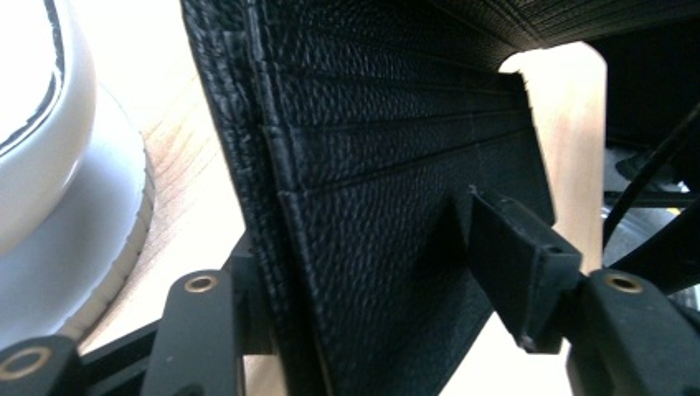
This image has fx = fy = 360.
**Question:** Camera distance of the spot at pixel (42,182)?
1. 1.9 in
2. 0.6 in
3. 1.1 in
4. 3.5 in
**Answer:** 4. 3.5 in

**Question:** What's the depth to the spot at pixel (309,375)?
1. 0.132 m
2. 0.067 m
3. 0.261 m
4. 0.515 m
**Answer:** 2. 0.067 m

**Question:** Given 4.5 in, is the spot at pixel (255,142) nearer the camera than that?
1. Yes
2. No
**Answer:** 1. Yes

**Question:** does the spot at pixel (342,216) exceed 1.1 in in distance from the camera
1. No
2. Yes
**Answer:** 2. Yes

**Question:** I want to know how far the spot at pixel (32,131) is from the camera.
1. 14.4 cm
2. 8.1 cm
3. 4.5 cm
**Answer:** 2. 8.1 cm

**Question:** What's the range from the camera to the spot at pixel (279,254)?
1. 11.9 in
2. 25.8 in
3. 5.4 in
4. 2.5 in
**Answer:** 4. 2.5 in

